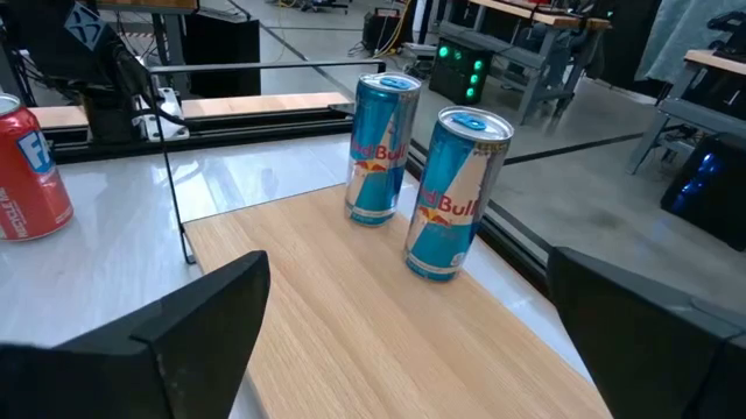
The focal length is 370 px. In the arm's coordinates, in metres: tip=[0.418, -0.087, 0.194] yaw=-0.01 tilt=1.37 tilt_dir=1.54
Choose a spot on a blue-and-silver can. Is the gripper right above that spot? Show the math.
Blue-and-silver can: pixel (472, 134)
Spot straight below the gripper: below the image
Gap right in the image ≈ 0.057 m
Gap up in the image ≈ 0.154 m
Image right, in the arm's axes = (cos(yaw), sin(yaw)) = (cos(-0.01), sin(-0.01)) = (1.000, -0.010)
Image up, in the arm's axes = (-sin(yaw), cos(yaw)) = (0.010, 1.000)
Move = gap right · image right + gap up · image up = 0.057 · (1.000, -0.010) + 0.154 · (0.010, 1.000) = (0.059, 0.153) m
Target = tip + move = (0.418, -0.087) + (0.059, 0.153) = (0.477, 0.066) m
Distance to move = √(0.059² + 0.153²) = 0.164 m
Lined up (within 0.02 m)? 0.164 ≥ 0.02, so no
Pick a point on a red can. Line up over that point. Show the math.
Red can: pixel (35, 201)
Spot straight below the gripper: below the image
Gap right in the image ≈ -0.306 m
Gap up in the image ≈ 0.206 m
Image right, in the arm's axes = (cos(yaw), sin(yaw)) = (cos(-0.01), sin(-0.01)) = (1.000, -0.010)
Image up, in the arm's axes = (-sin(yaw), cos(yaw)) = (0.010, 1.000)
Move = gap right · image right + gap up · image up = -0.306 · (1.000, -0.010) + 0.206 · (0.010, 1.000) = (-0.304, 0.209) m
Target = tip + move = (0.418, -0.087) + (-0.304, 0.209) = (0.114, 0.122) m
Distance to move = √((-0.304)² + 0.209²) = 0.369 m
Already lined up (within 0.02 m)? 0.369 ≥ 0.02, so no
